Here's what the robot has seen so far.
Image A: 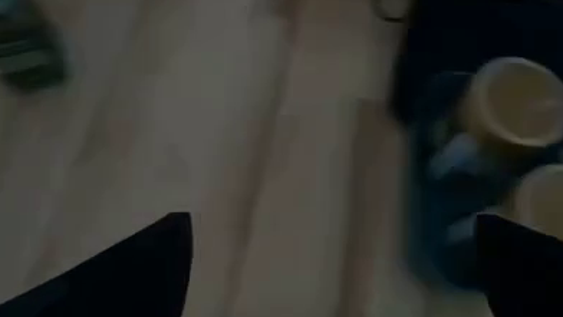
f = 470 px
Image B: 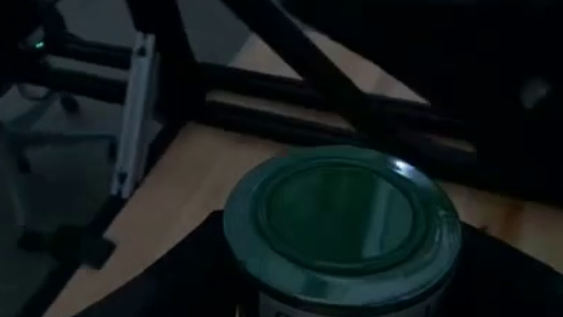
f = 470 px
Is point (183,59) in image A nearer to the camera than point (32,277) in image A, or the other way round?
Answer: Point (32,277) in image A.
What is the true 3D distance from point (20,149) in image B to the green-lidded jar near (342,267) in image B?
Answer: 169.0 cm.
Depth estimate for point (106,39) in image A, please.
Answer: 39.0 cm.
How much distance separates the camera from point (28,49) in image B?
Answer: 55.2 cm.
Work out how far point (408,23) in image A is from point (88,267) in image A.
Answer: 39.3 cm.
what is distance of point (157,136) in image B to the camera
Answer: 45.0 cm.
